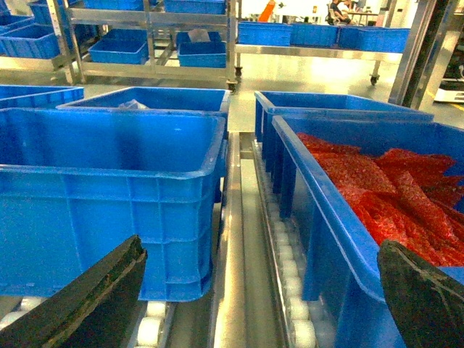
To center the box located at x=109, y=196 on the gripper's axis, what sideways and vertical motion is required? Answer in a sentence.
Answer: To center the box located at x=109, y=196 on the tool axis, the gripper moves 5.4 inches to the left and 3.4 inches down.
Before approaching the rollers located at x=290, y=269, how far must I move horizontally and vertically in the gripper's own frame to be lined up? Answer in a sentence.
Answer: To line the gripper up with the rollers located at x=290, y=269 in its own frame, it should move 2.4 inches to the right and 9.7 inches down.
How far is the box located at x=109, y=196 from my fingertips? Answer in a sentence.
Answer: The gap from the gripper tips to the box located at x=109, y=196 is around 8.9 inches.
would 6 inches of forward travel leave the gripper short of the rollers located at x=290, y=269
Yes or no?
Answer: Yes
